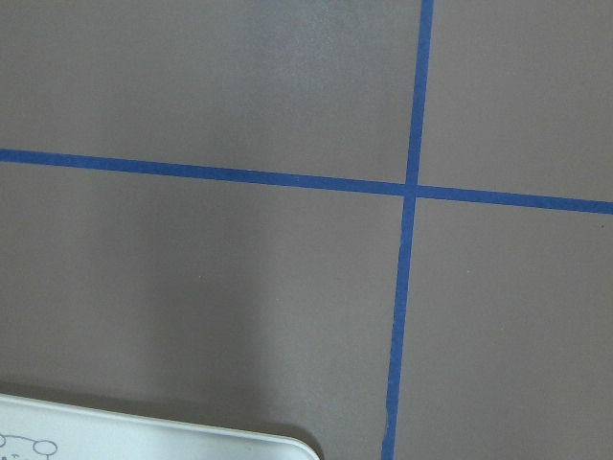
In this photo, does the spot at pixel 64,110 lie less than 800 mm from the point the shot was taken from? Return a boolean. True
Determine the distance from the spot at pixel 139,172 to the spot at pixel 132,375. Roughly 166 mm
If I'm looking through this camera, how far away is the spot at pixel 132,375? Roughly 360 mm
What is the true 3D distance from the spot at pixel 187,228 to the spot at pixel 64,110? Roughly 136 mm
